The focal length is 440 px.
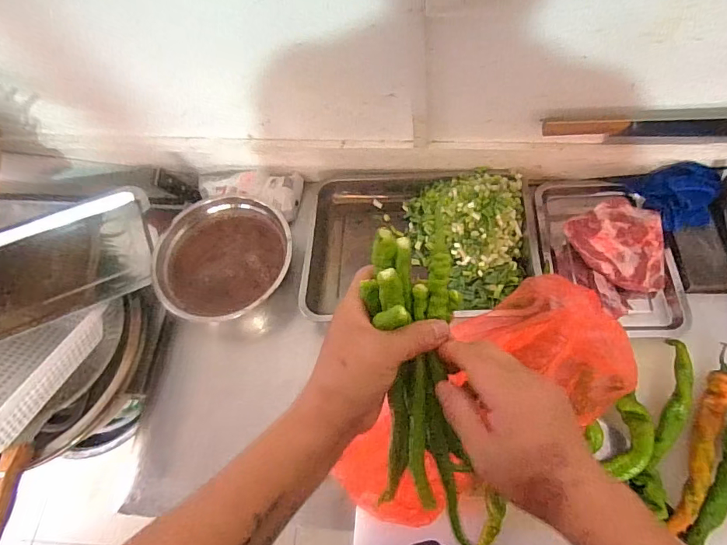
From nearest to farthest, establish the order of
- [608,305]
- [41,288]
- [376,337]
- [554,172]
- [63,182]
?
[376,337] → [608,305] → [554,172] → [41,288] → [63,182]

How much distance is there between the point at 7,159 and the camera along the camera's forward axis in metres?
0.873

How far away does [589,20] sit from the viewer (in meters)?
0.507

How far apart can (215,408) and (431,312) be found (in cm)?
55.7

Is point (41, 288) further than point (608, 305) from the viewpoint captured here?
Yes

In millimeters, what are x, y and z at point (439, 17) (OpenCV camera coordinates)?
(94, -306, 519)

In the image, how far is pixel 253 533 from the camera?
32.8 cm

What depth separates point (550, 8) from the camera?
498mm

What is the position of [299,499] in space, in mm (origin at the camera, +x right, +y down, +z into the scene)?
(-45, 169, 343)

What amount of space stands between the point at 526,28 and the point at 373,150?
0.328 meters

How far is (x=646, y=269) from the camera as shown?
64.4cm

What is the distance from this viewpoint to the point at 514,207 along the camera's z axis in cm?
74.4

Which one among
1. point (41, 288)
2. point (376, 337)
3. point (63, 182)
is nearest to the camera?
point (376, 337)

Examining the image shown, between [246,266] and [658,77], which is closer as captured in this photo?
[658,77]

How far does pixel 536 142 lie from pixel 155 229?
0.691 meters

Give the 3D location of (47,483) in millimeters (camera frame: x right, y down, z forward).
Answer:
(-987, 668, 1553)

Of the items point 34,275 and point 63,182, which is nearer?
point 34,275

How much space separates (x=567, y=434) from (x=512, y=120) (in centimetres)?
53.8

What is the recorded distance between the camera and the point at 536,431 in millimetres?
282

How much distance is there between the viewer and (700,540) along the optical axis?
1.712 feet

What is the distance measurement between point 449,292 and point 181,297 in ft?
1.878

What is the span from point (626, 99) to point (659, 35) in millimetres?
103

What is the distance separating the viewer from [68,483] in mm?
1605
